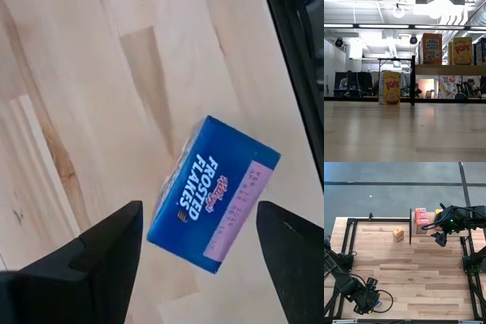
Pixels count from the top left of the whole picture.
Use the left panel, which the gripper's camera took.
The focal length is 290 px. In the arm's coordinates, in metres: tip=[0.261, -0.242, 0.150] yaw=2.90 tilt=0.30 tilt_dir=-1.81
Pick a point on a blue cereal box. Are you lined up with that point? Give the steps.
Blue cereal box: at (213, 193)
Going straight down, the gripper lands at: (198, 199)
Offset right in the image ≈ 0.008 m
Offset up in the image ≈ 0.003 m
Image right, in the arm's axes = (cos(yaw), sin(yaw)) = (cos(2.90), sin(2.90)) = (-0.971, 0.239)
Image up, in the arm's axes = (-sin(yaw), cos(yaw)) = (-0.239, -0.971)
Move = offset right × image right + offset up × image up = 0.008 × (-0.971, 0.239) + 0.003 × (-0.239, -0.971) = (-0.008, -0.001) m
Target = tip + move = (0.261, -0.242) + (-0.008, -0.001) = (0.253, -0.243) m
Length of the move = √((-0.008)² + (-0.001)²) = 0.008 m
Lined up (within 0.02 m)? 0.008 < 0.02, so yes
